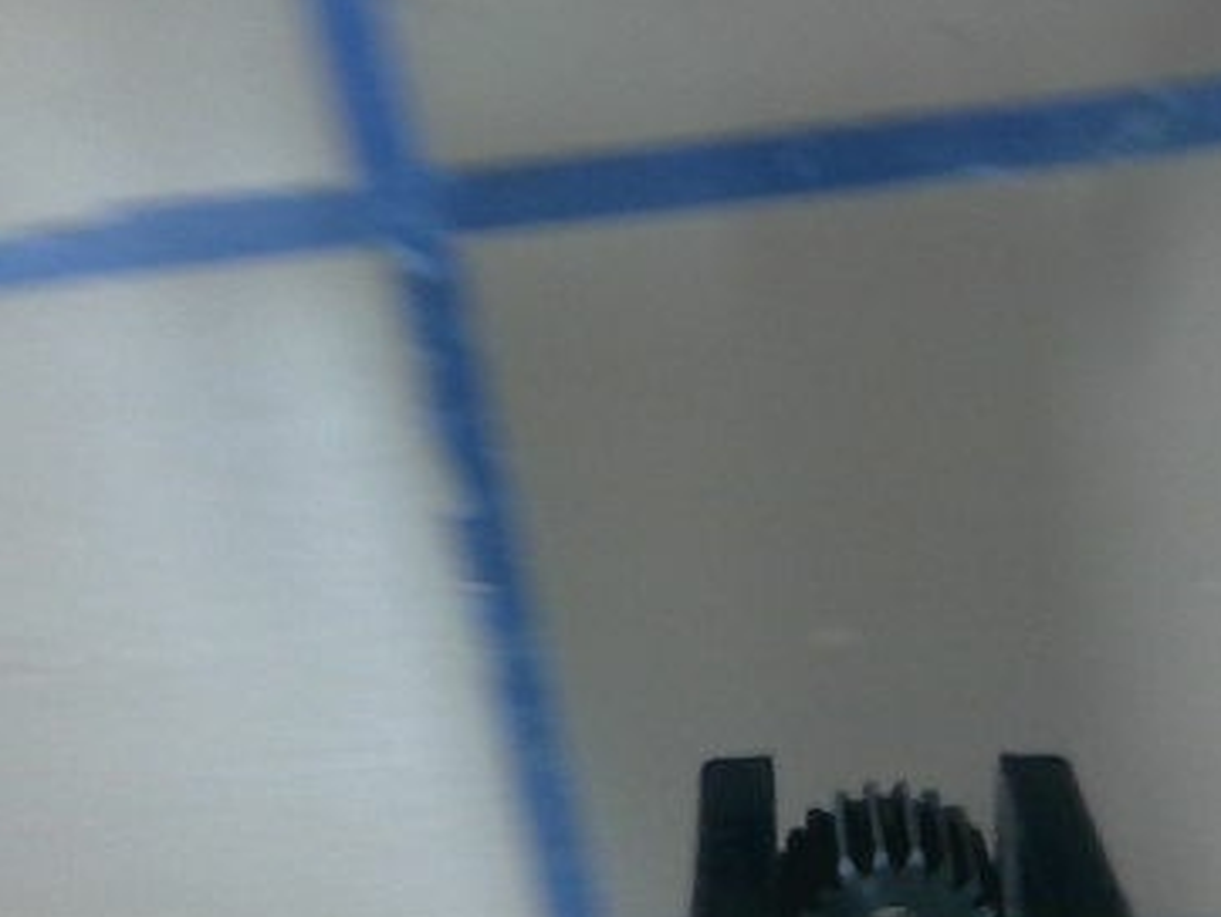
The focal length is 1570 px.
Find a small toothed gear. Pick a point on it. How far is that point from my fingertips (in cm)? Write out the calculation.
Where the fingertips would meet: at (885, 853), depth ≈ 16.0 cm
Small toothed gear: at (894, 895), depth ≈ 13.2 cm
Ahead = object depth - fingertip depth = 13.2 - 16.0 = -2.8 cm
Right of the fingertips ≈ -0.1 cm
Down from the fingertips ≈ -0.7 cm
Distance = sqrt(ahead^2 + right^2 + down^2) = sqrt((-2.8)^2 + (-0.1)^2 + (-0.7)^2) = 2.9 cm
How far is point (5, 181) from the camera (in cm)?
22.0
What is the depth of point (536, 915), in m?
0.261
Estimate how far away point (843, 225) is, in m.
0.224
